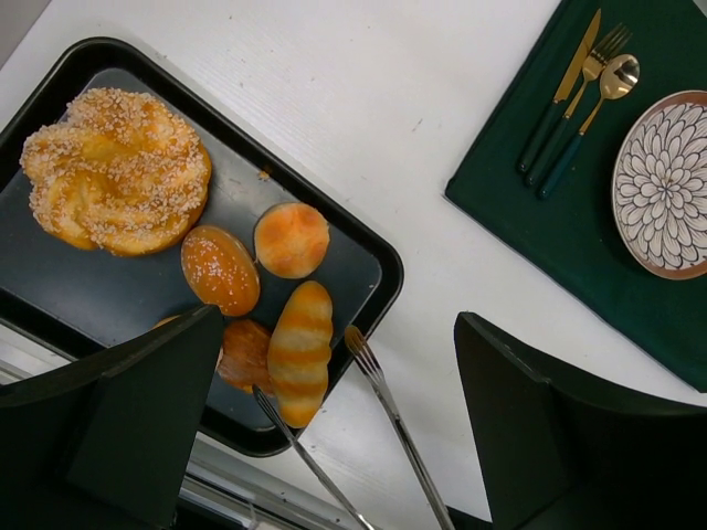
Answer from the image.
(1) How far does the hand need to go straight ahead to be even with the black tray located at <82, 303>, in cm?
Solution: 13.0 cm
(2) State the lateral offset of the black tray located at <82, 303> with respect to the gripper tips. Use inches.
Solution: left by 9.0 in
